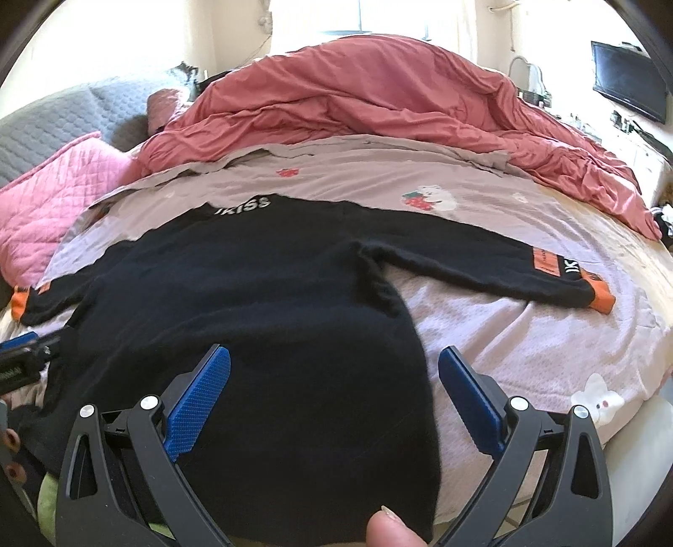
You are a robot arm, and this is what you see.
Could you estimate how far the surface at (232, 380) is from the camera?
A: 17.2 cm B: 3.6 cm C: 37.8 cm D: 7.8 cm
A
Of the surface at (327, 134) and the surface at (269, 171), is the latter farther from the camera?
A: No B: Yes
A
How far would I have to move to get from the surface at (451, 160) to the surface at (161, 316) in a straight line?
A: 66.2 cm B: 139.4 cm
A
